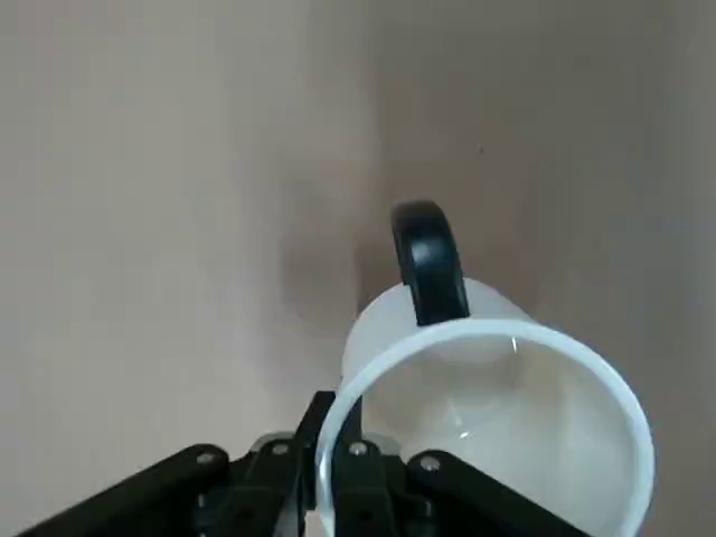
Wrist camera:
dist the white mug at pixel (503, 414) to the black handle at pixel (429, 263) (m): 0.10
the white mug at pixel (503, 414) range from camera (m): 0.18
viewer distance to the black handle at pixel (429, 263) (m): 0.12
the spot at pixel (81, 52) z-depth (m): 0.21
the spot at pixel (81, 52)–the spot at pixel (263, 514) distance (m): 0.24
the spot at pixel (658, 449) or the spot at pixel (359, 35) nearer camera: spot at pixel (359, 35)
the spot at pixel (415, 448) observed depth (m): 0.19
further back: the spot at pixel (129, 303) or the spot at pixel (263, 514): spot at pixel (129, 303)
